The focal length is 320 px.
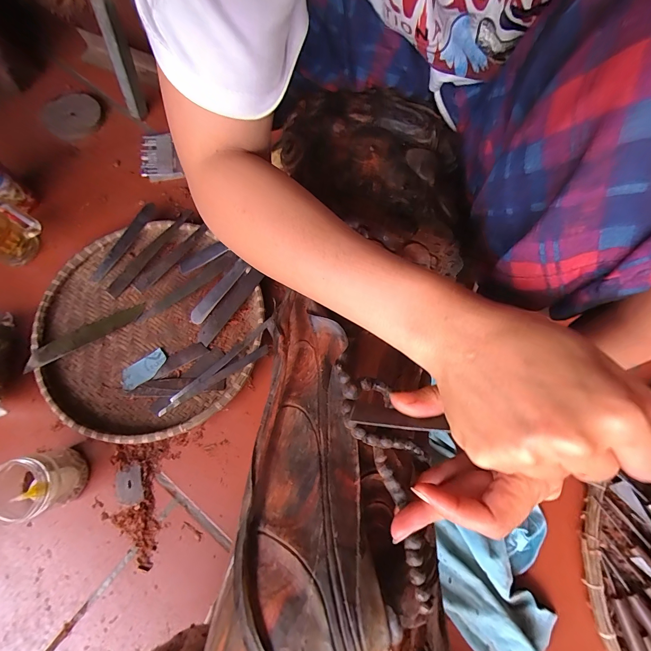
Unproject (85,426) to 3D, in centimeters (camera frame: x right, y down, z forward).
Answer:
(-33.4, 14.0, 45.0)

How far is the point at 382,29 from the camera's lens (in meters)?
0.281

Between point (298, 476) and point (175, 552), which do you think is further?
point (175, 552)

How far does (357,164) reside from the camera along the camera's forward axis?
0.302m

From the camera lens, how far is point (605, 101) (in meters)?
0.132

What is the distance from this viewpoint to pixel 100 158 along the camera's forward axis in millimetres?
595

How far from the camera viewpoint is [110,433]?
1.454ft

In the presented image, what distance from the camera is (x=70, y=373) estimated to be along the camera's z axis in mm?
494

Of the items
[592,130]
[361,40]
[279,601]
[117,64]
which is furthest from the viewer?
[117,64]

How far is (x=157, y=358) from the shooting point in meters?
0.496

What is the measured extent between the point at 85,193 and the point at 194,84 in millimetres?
514

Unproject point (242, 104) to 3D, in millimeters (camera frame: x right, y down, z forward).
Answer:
(-53, -142, 208)

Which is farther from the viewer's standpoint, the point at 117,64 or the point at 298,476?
the point at 117,64

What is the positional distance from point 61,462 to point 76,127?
0.578 m

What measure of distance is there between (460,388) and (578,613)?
18.92 inches

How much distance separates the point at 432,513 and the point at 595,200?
18.3 cm

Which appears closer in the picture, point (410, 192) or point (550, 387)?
point (550, 387)

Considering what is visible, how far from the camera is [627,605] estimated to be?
1.329ft

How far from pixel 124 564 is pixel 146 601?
53 mm

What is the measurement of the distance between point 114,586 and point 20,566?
0.433ft

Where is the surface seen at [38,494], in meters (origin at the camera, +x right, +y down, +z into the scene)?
(-0.337, 0.198, 0.381)

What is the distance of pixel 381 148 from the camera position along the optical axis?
29.7 centimetres

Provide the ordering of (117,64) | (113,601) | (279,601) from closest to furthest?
(279,601) → (113,601) → (117,64)
